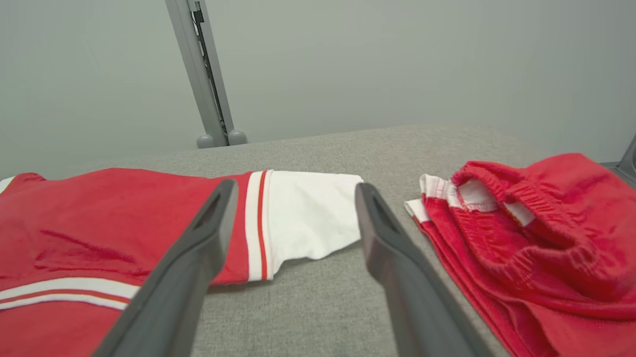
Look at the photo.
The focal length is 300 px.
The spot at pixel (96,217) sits 22.3 centimetres from the camera.
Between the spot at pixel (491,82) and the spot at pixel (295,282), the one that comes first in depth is the spot at pixel (295,282).
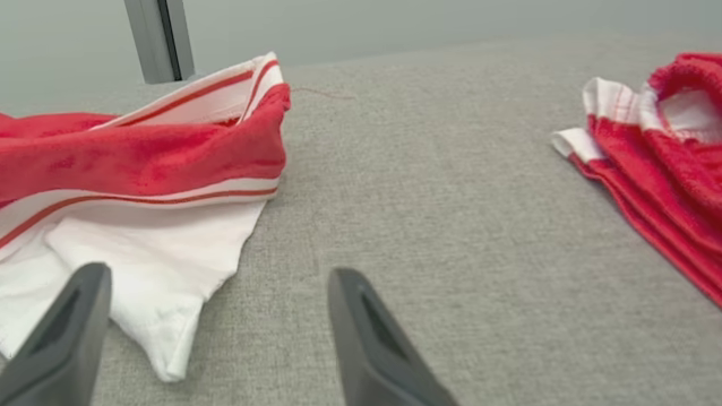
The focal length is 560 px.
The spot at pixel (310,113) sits 31.4 centimetres from the camera.
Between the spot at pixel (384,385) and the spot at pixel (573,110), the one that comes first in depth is the spot at pixel (384,385).
